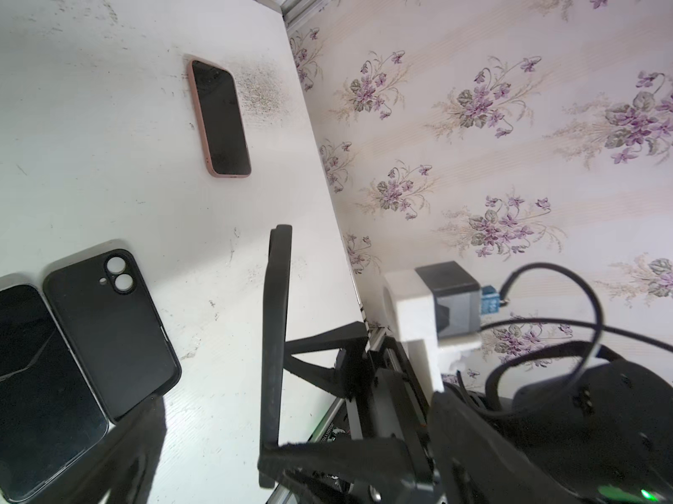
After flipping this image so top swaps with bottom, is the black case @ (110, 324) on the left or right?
left
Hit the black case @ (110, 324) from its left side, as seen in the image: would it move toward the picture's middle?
yes
